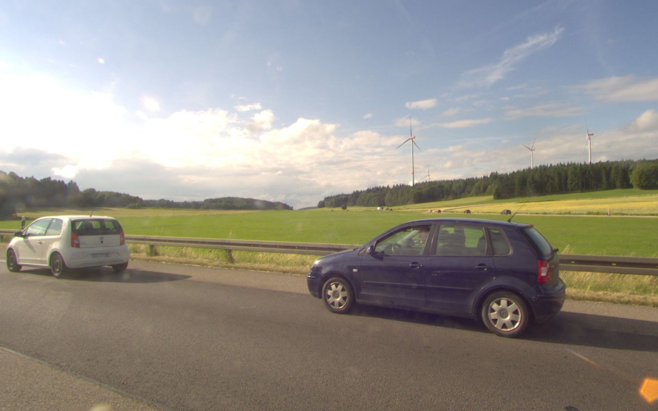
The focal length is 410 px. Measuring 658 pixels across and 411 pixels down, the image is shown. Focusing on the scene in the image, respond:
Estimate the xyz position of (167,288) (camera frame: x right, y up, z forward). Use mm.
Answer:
(-3301, -1635, 8612)

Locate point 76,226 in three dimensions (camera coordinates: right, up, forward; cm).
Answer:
(-604, -49, 1020)

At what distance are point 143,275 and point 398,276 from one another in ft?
24.1

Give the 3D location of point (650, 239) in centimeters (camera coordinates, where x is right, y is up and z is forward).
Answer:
(2985, -299, 3591)

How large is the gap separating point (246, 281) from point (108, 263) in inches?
152

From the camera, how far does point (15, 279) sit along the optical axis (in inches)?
389

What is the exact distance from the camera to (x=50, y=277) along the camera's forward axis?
392 inches

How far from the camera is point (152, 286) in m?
8.74

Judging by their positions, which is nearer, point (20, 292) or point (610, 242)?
point (20, 292)

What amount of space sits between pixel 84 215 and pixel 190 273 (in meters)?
3.07

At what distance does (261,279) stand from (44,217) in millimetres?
6132

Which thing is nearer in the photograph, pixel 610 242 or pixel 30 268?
pixel 30 268

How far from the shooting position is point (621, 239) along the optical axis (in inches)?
1439

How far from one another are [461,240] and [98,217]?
900 centimetres

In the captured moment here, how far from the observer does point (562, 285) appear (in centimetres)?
494

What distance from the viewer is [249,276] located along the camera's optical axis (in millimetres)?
9953

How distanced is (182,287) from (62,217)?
416cm

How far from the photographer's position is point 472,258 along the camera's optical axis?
5.98m

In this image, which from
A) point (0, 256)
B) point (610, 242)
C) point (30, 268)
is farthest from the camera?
point (610, 242)

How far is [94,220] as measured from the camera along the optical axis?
1039 cm

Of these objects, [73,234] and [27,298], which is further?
[73,234]

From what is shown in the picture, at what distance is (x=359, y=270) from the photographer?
5.89m

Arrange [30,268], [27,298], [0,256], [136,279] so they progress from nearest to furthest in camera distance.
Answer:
[27,298] < [136,279] < [30,268] < [0,256]
